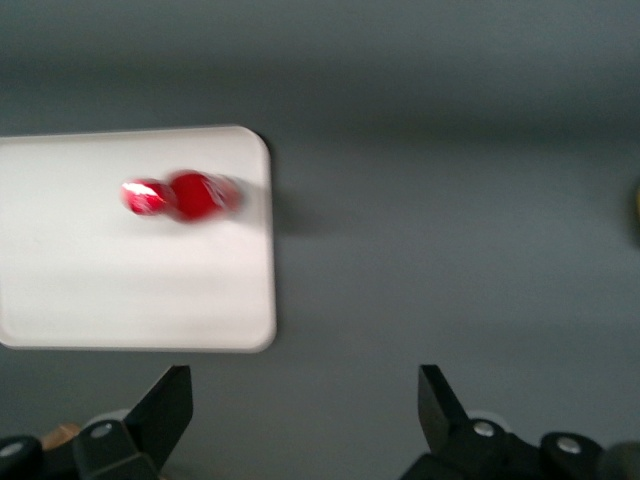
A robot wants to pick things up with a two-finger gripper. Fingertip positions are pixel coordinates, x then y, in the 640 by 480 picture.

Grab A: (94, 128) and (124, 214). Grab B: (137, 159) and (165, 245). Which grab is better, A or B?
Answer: B

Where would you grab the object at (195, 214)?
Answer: [[172, 228], [173, 169]]

